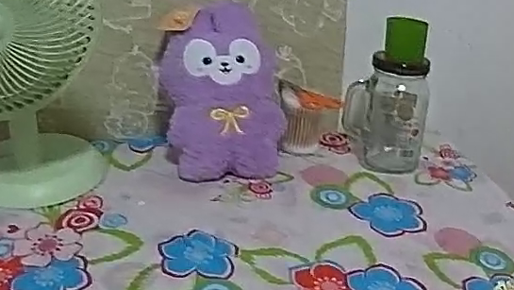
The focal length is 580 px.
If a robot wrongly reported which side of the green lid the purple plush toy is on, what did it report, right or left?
Right
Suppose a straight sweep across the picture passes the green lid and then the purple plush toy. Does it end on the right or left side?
Left
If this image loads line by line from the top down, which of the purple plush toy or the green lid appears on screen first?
The green lid
